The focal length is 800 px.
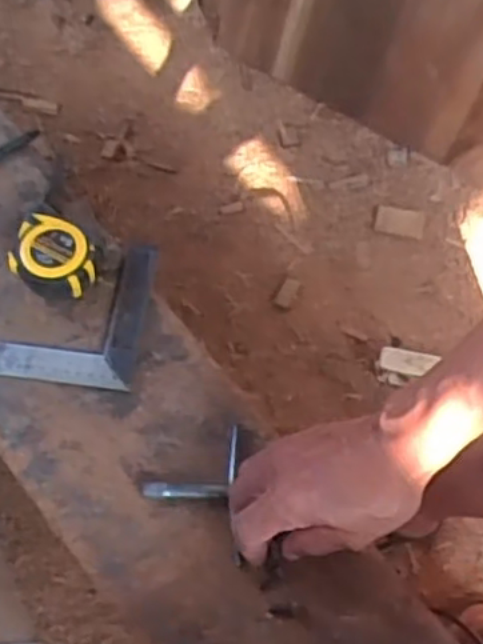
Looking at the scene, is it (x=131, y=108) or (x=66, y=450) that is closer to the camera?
(x=66, y=450)

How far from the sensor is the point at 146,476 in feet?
1.98

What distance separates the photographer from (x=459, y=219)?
144.4 centimetres

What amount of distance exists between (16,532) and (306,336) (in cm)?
56.9

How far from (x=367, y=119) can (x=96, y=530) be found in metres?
1.10

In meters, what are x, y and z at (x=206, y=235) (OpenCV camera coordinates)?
(-0.065, -0.149, 1.431)

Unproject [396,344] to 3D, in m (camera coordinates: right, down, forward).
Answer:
(0.251, 0.041, 1.332)

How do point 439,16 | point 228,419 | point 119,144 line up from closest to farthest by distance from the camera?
point 228,419
point 439,16
point 119,144

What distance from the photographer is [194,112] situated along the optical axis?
5.082 ft

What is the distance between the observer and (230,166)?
1.49 metres

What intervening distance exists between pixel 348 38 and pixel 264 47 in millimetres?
176

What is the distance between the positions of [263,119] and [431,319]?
508 mm

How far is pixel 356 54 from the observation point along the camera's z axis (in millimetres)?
1461

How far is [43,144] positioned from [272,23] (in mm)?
476

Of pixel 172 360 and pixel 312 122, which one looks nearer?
pixel 172 360

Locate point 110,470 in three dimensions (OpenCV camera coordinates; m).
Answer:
(-0.102, 0.115, 0.605)

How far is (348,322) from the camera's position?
1.35 meters

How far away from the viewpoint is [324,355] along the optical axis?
4.365 ft

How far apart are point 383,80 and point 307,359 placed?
509 mm

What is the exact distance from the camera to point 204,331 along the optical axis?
4.423 feet

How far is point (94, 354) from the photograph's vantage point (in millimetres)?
644

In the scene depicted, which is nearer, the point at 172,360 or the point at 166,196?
the point at 172,360

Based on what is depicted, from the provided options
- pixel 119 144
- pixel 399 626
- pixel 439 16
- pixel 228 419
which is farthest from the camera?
pixel 119 144
